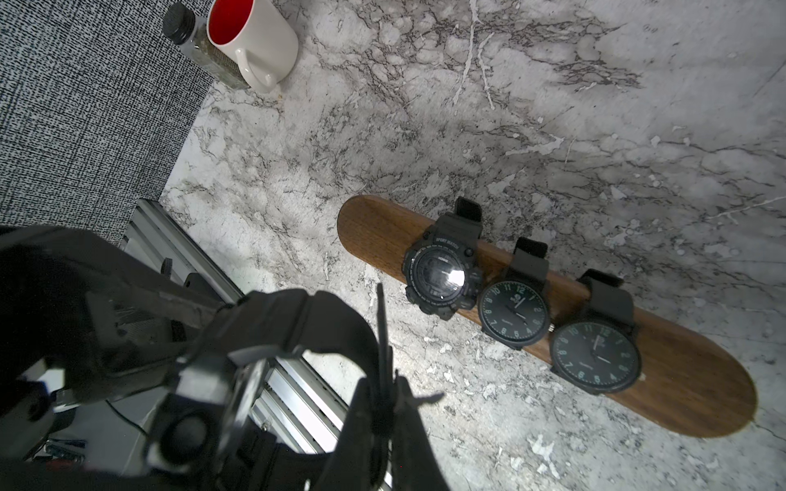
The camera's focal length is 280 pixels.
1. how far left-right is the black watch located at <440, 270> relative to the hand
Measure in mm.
37 mm to the right, approximately.
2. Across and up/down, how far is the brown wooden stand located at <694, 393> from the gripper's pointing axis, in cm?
Move the gripper 15.7 cm to the right and 4.0 cm down.
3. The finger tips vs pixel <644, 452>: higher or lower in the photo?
In the photo, the finger tips appear higher than pixel <644, 452>.
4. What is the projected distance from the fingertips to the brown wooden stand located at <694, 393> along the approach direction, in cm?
Around 3.1 cm to go.
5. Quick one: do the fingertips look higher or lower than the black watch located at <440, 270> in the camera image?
The fingertips are lower in the camera image.
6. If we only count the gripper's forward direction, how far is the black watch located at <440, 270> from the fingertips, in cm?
The black watch located at <440, 270>: 9.1 cm.
